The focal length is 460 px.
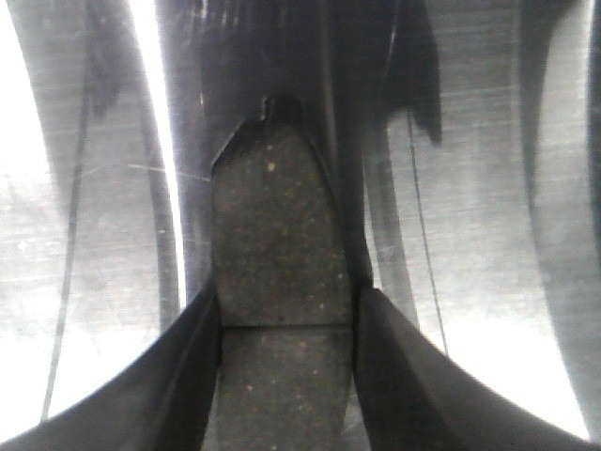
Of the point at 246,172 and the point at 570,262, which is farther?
the point at 570,262

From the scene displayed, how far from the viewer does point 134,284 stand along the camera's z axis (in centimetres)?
13.4

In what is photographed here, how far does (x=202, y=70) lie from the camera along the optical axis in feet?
0.402

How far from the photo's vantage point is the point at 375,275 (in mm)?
134

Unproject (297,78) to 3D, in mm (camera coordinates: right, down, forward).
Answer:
(2, -33, 123)

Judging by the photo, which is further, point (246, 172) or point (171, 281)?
point (171, 281)

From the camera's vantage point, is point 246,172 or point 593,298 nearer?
point 246,172

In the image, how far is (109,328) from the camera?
136 mm

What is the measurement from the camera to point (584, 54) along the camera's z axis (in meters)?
0.122

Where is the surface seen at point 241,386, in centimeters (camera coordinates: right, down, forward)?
(-1.2, 4.6, 11.8)

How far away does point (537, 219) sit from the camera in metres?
0.132

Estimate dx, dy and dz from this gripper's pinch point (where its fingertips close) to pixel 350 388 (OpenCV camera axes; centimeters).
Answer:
(1.6, 1.8, 0.2)

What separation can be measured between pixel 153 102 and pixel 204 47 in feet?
0.065

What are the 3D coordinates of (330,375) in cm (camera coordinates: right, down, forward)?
(1.1, 4.3, 11.8)

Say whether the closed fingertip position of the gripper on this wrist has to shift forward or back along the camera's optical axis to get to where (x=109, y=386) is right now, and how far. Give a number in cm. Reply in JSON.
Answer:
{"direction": "back", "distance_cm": 4.6}

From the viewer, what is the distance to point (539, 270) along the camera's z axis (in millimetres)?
135

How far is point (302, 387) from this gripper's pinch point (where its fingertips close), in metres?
0.017

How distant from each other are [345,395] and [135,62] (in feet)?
0.332

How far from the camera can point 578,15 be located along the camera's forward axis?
120mm

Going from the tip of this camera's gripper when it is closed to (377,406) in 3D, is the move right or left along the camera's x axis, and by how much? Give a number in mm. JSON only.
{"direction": "right", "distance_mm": 19}

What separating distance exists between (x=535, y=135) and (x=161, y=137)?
0.334 feet

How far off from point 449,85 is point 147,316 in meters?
0.106

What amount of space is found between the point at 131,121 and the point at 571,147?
0.120m

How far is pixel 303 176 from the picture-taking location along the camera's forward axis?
0.112 metres

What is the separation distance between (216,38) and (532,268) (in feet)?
0.357
